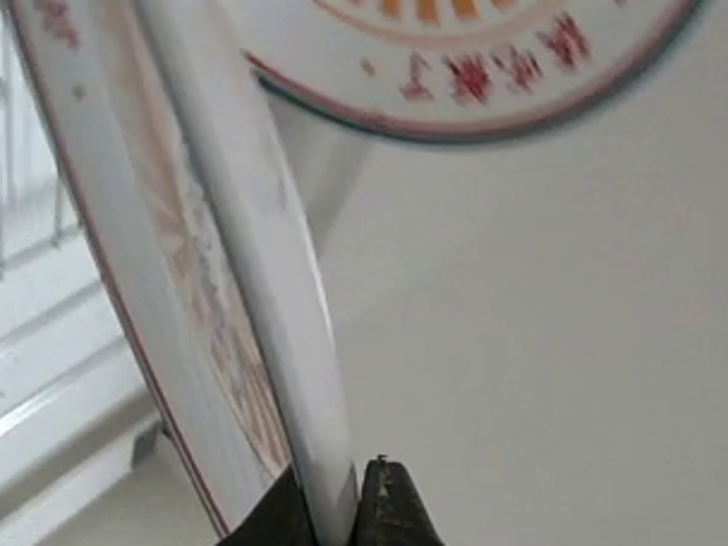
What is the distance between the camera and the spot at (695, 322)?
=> The spot at (695, 322) is at a depth of 41.1 cm.
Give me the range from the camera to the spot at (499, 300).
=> The range from the camera to the spot at (499, 300) is 50.0 cm.
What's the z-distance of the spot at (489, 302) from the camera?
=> The range from the camera to the spot at (489, 302) is 50.6 cm.
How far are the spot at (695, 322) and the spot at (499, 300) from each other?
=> The distance separating the spot at (695, 322) and the spot at (499, 300) is roughly 11.6 cm.
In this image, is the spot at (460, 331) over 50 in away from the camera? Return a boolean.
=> false
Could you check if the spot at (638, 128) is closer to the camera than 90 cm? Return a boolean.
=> true
